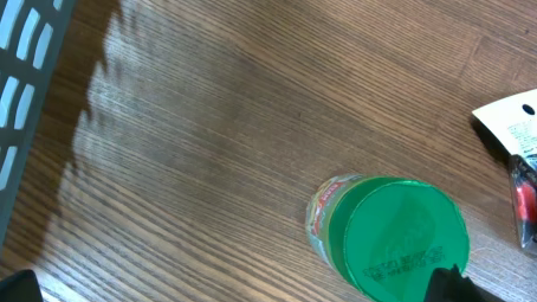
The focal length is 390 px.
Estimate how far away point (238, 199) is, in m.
0.274
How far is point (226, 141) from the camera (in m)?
0.274
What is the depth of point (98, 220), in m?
0.270
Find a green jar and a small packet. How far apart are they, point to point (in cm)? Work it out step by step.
Green jar: pixel (385, 226), depth ~ 19.2 cm
Small packet: pixel (526, 120), depth ~ 26.8 cm
Gap across the image ~ 14.4 cm
Depth gap = 26.8 - 19.2 = 7.6 cm
Straight-line distance = sqrt(gap across the image**2 + depth gap**2) = sqrt(14.4**2 + 7.6**2) = 16.3 cm
